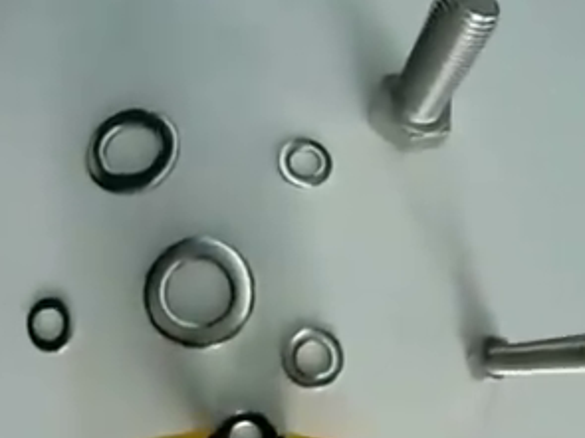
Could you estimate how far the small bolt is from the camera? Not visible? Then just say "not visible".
Somewhere near 3.9 in.
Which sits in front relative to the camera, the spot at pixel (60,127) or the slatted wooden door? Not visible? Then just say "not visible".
not visible
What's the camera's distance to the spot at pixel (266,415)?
It's roughly 4.7 in from the lens.
